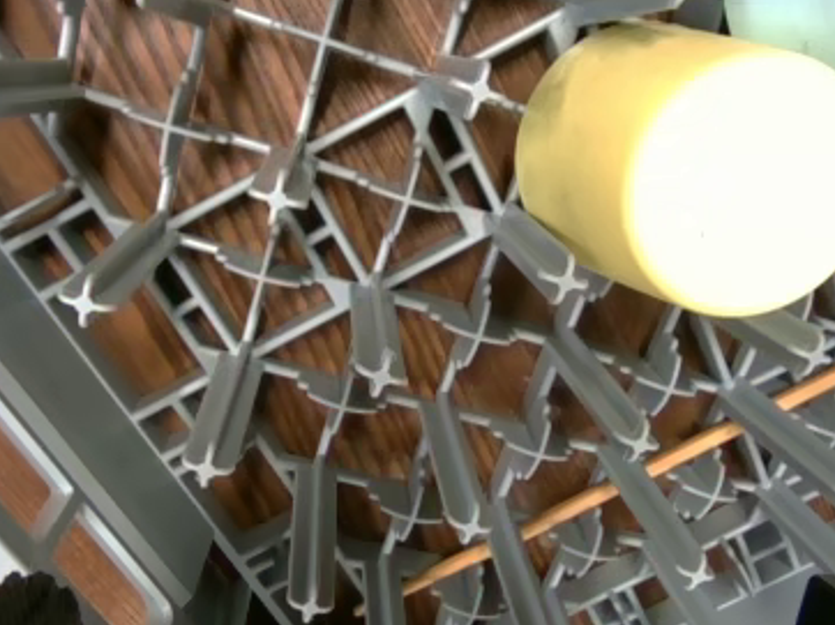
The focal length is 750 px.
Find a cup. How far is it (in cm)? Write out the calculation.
Pixel: (700, 164)
Opposite edges: (663, 300), (729, 38)
Span in the image = sqrt((729 - 663)**2 + (300 - 38)**2) = 270 px
Real span ~ 5.7 cm
Depth = focal length * real span / span in the image = 750 * 5.7 / 270 = 15.8 cm
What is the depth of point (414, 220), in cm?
25.9
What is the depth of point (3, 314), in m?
0.227
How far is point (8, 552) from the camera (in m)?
0.188
